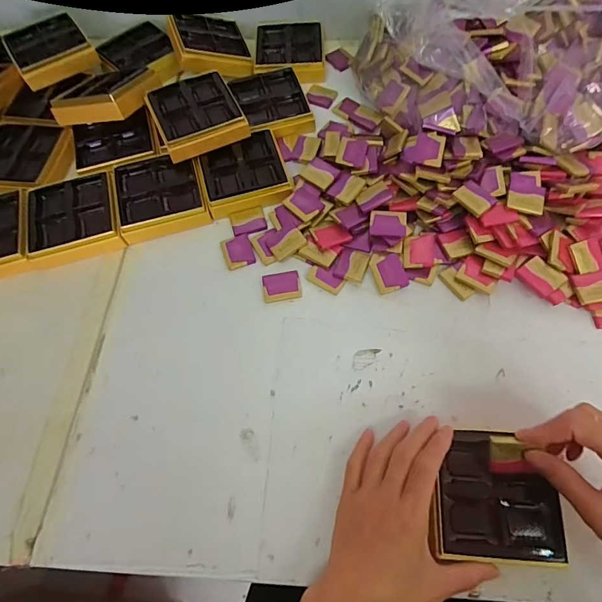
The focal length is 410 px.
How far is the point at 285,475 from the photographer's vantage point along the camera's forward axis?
36.7 cm

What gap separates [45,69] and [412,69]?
19.17 inches

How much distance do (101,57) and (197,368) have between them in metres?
0.479

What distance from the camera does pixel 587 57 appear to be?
1.577 feet

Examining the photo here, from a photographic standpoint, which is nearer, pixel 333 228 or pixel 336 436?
pixel 336 436

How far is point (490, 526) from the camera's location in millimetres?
315

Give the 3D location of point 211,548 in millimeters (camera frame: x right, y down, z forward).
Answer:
(-75, 207, 348)

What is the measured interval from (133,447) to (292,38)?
57.6 centimetres

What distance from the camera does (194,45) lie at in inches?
22.24

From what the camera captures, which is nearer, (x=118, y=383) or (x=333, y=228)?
(x=118, y=383)

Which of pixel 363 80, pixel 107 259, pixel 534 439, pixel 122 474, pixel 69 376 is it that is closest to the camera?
pixel 534 439

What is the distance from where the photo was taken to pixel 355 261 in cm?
44.5

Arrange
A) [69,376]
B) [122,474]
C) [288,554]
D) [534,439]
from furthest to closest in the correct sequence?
[69,376] → [122,474] → [288,554] → [534,439]

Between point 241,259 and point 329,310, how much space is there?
11.6cm

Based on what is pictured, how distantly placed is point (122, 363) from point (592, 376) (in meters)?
0.460

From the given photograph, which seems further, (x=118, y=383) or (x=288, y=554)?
(x=118, y=383)

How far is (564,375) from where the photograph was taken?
1.250 feet

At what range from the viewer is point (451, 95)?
19.51 inches

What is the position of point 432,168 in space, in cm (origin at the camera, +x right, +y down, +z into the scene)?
(15.0, -15.0, 45.9)

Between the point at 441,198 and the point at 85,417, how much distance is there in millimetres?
426

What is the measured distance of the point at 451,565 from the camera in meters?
0.298

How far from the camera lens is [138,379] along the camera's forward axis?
41.4 centimetres

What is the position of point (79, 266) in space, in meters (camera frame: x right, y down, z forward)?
(-0.246, -0.038, 0.473)
